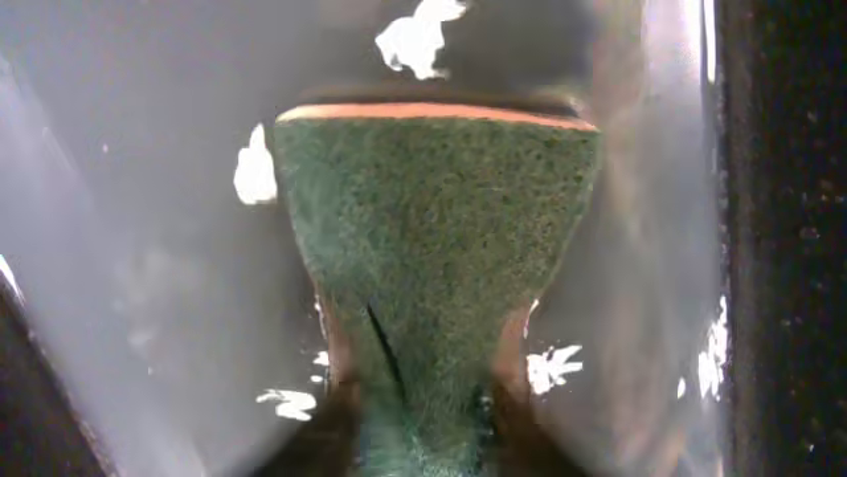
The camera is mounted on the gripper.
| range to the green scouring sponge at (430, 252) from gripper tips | 3.6 centimetres. |
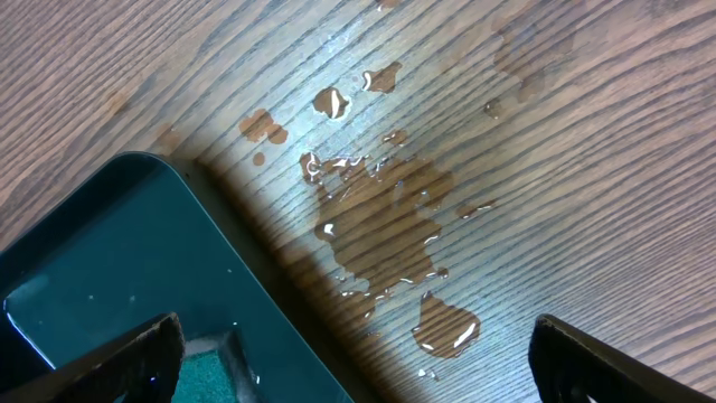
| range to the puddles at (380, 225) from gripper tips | 11.3 centimetres. |
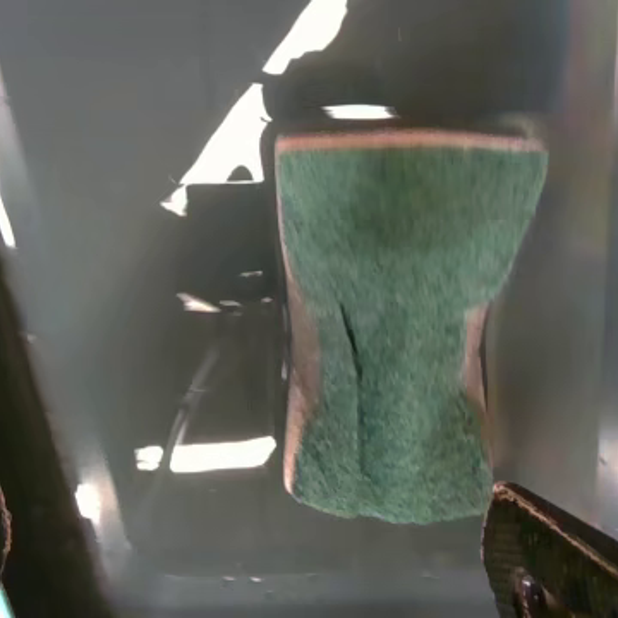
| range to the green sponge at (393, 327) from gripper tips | 5.3 centimetres. |
